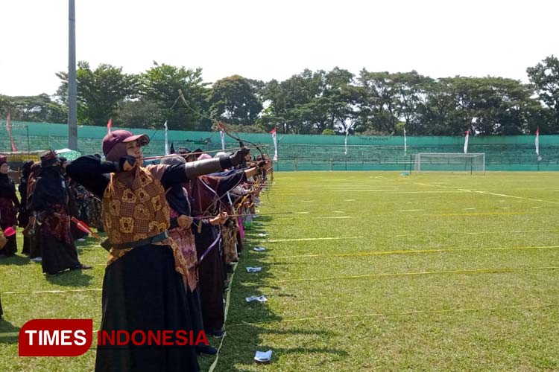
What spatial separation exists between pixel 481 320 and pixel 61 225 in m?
5.71

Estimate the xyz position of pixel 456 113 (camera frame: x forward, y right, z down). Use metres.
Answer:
(64.75, 21.42, -8.80)

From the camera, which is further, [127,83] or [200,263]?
[127,83]

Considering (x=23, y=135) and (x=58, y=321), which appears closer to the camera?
(x=58, y=321)

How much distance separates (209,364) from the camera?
431 centimetres

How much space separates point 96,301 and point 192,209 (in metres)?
1.97

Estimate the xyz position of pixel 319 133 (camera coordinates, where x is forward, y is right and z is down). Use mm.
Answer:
(68688, 5120, -6747)

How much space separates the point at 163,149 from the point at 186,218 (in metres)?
46.5

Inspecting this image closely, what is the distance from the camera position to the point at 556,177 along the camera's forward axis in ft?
124

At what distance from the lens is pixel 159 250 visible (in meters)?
3.53

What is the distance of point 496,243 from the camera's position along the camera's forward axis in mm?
9594

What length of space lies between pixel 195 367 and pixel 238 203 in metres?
3.76

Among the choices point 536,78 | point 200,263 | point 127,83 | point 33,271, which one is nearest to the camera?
point 200,263

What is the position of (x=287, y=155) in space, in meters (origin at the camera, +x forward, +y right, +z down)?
(56.69, 0.83, -3.28)

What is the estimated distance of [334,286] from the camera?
669cm

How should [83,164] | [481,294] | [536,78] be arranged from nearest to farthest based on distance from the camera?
[83,164] → [481,294] → [536,78]

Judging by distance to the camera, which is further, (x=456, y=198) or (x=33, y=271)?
(x=456, y=198)

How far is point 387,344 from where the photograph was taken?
15.2 ft

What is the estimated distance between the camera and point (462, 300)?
5.96 metres

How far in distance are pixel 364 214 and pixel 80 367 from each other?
429 inches

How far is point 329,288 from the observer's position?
6.59 metres

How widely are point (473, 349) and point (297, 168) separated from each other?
168ft

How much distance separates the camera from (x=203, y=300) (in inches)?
196
